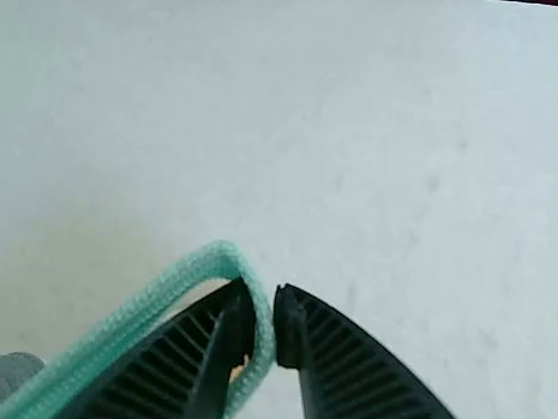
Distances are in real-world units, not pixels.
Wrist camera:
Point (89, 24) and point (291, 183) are 18.7 centimetres apart.
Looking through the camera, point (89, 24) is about 38.7 centimetres away.
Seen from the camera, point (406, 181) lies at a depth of 34.7 centimetres.
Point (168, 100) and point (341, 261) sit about 15.7 centimetres from each other.
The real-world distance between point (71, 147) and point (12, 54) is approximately 8.7 centimetres.
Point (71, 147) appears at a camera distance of 35.7 centimetres.
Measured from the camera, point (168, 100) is 36.5 centimetres away.
